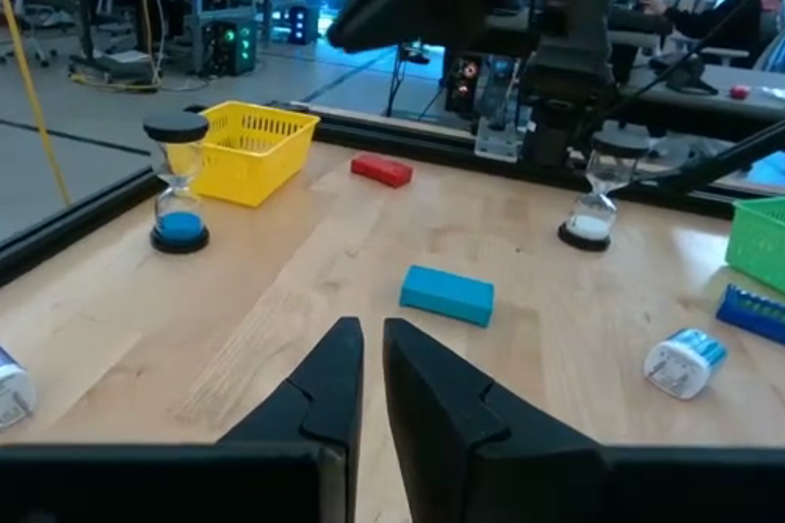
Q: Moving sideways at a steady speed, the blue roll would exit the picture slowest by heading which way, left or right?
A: Left
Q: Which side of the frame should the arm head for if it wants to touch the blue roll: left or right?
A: Right
